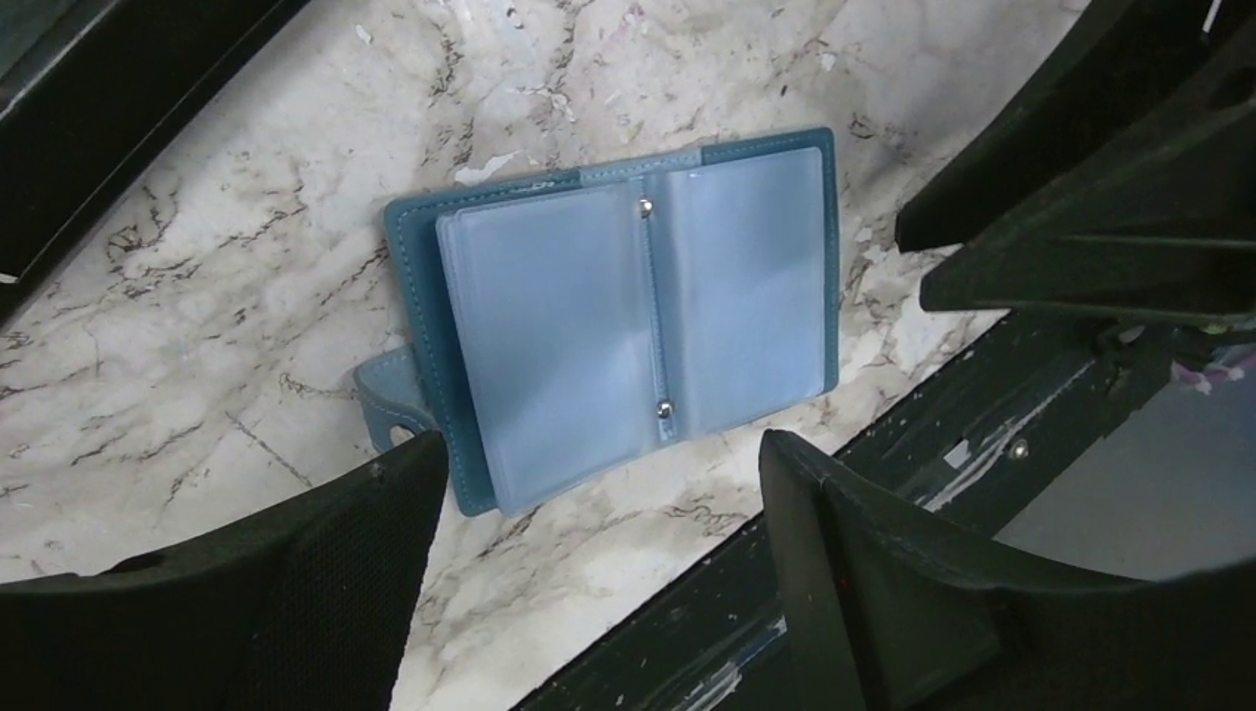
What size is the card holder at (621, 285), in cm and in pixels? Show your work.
Actual size ≈ 17.3 cm
Edge pixels: (356, 374), (836, 291)
Size in the image = √((836 − 356)² + (374 − 291)²) = 487 px
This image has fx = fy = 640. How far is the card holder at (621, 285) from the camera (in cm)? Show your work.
Distance = focal length × actual size / size in the image = 640 × 17.3 / 487 = 22.7 cm
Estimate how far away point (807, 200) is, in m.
0.229
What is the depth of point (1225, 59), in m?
0.143
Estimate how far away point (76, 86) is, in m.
0.112
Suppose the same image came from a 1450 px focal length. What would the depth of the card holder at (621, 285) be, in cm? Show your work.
Distance = focal length × actual size / size in the image = 1450 × 17.3 / 487 = 51.5 cm
